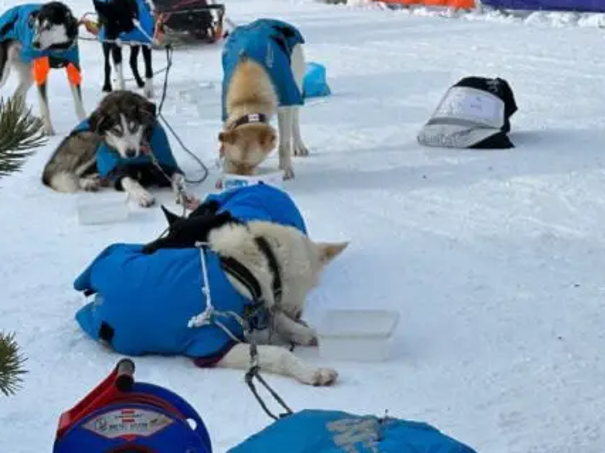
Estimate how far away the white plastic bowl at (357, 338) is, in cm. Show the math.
Edge pixels: (316, 329), (396, 329)
True size ~ 24.3 cm
Apparent size = 396 - 316 = 80 px
Focal length ~ 1130 px
Distance from the camera = focal length * true size / apparent size = 1130 * 24.3 / 80 = 343.2 cm
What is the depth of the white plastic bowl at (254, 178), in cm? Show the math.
Edge pixels: (217, 181), (281, 174)
True size ~ 30.5 cm
Apparent size = sqrt((281 - 217)**2 + (181 - 174)**2) = 64 px
Distance from the camera = focal length * true size / apparent size = 1130 * 30.5 / 64 = 538.5 cm
